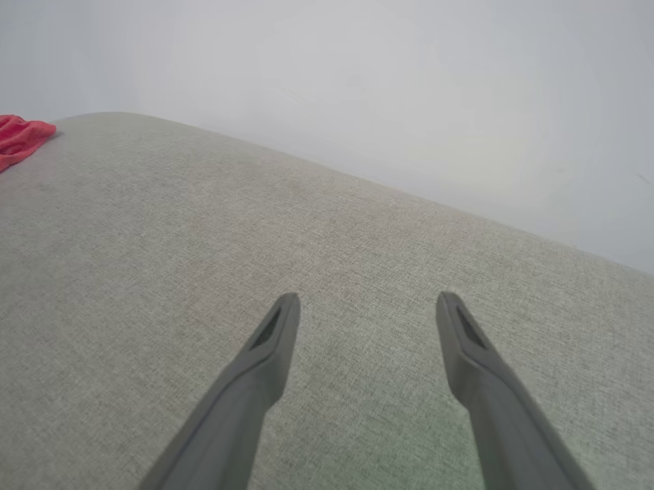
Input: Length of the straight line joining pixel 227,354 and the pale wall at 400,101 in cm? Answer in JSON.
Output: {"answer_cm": 35.2}
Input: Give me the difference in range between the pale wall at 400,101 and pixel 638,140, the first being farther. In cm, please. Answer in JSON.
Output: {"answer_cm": 10.7}
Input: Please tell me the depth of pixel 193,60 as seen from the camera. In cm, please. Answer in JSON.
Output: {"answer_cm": 54.0}
